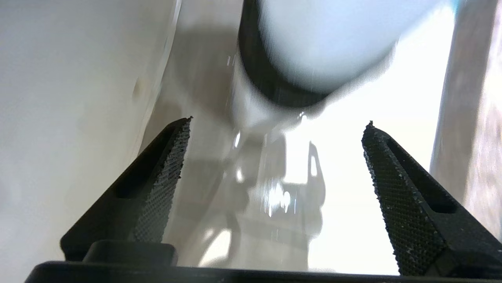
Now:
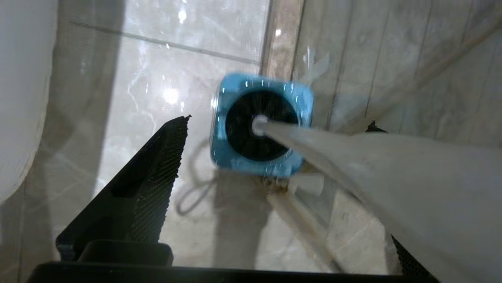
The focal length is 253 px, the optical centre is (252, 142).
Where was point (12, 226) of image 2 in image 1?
out of view
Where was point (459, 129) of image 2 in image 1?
out of view
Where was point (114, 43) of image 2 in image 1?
[203, 227]
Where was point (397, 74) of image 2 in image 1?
out of view
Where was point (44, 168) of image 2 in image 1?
out of view
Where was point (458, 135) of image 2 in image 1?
out of view
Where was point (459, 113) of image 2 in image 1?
out of view
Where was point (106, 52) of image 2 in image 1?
[188, 239]
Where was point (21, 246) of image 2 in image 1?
out of view
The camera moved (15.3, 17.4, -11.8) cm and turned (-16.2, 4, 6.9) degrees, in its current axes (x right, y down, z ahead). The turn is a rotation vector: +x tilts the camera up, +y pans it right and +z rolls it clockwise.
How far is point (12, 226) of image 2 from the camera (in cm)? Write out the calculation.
Same point in image 1: out of view, so can't triangulate
Depth ≈ 41.0 cm
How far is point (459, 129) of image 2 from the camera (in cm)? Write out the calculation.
Same point in image 1: out of view, so can't triangulate
Depth ≈ 51.7 cm
